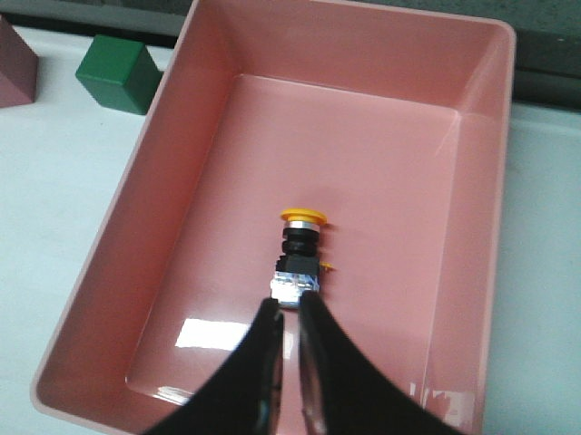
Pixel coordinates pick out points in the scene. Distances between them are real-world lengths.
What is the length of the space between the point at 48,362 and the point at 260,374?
226 millimetres

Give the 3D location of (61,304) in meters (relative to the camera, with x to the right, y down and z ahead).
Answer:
(-0.188, 0.077, 0.361)

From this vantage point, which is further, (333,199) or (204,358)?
(333,199)

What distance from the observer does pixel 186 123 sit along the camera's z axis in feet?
1.157

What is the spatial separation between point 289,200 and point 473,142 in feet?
0.504

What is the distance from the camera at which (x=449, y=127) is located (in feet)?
1.299

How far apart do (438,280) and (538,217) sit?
106 millimetres

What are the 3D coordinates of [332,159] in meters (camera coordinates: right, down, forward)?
(0.034, -0.043, 0.395)

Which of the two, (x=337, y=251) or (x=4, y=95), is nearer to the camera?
(x=337, y=251)

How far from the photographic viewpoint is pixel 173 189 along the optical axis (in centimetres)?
35.4

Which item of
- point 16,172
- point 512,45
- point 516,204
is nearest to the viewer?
point 512,45

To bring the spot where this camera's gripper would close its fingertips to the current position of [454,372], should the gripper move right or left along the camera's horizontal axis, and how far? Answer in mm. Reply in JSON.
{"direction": "right", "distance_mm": 30}

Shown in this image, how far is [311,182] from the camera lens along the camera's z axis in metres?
0.388

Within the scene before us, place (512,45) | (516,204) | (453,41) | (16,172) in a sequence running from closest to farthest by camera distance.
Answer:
(512,45), (453,41), (516,204), (16,172)

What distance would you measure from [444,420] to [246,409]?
4.5 cm

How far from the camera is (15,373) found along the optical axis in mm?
343

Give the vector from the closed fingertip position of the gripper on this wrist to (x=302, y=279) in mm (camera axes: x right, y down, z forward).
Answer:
(6, 21, 211)

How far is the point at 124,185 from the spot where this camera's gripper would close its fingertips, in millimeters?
206

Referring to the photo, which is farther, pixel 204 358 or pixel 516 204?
pixel 516 204

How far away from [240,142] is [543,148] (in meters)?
0.269

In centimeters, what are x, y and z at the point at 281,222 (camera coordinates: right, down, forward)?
(-1.0, 1.2, 37.5)

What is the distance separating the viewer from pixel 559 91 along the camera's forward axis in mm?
389

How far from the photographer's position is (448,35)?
1.072 ft

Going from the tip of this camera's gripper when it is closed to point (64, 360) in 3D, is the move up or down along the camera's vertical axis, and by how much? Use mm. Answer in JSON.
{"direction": "down", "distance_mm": 59}

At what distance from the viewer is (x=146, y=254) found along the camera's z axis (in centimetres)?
33.2

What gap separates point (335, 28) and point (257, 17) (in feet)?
0.202

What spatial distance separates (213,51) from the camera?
0.375m
